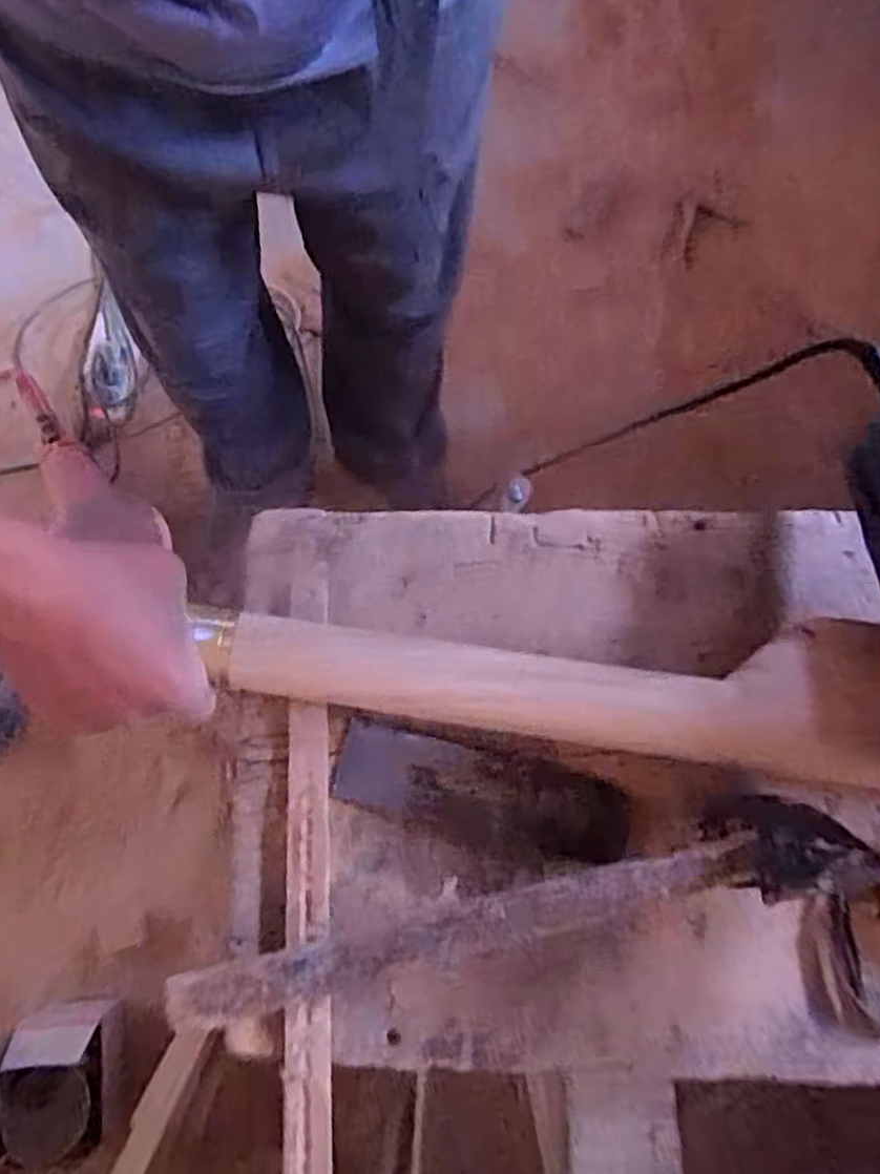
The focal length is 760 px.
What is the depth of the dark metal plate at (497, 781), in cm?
41.7
